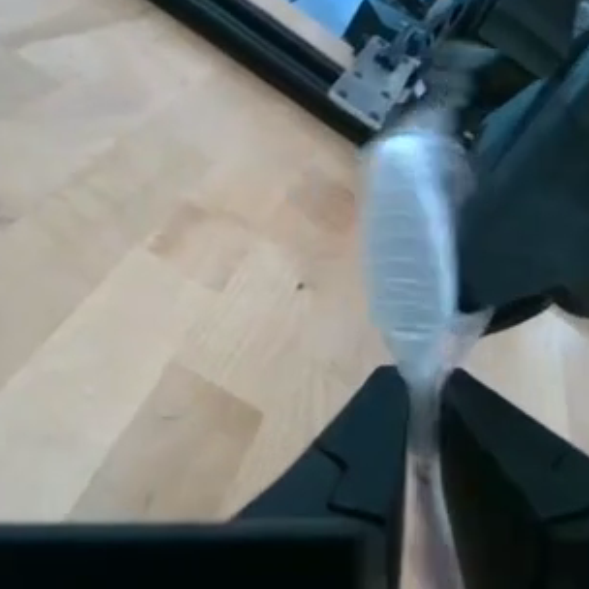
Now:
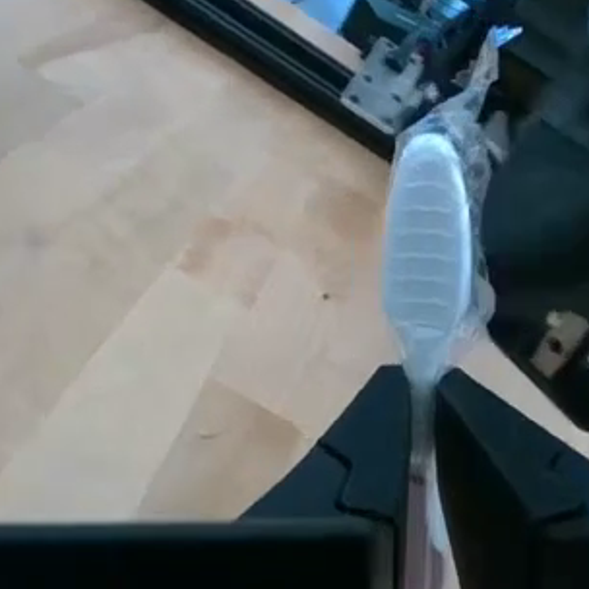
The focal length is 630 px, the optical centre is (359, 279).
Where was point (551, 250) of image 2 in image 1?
moved
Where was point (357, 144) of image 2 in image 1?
[342, 137]
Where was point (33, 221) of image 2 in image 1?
[1, 198]
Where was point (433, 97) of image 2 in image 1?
[419, 96]
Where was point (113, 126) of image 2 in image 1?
[91, 109]
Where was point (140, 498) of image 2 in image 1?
[90, 477]
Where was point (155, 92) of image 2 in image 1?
[138, 77]
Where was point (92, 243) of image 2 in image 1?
[60, 222]
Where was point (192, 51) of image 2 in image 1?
[179, 39]
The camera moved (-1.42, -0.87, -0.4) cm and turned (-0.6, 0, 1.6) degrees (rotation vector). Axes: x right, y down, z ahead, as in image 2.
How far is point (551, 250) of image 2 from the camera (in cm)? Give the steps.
Same point in image 1: it moved, so can't triangulate
Estimated depth ~ 13.3 cm
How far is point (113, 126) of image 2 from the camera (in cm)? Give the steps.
Same point in image 1: (91, 109)
Lens distortion: small
Corrected for the turn = (91, 109) rotated by (0.6, 0, -1.6) degrees = (85, 109)
Shift in x = 85 - 113 = -28 px
Pixels from centre = 85 - 359 = -274 px
Depth = (focal length * move right - pixels from centre * move ahead) / shift = (630 * (-1.42) - (-274) * (-0.4)) / (-28) = (-894.6 - 109.6) / (-28) = -1004.2 / (-28) = 35.9 cm
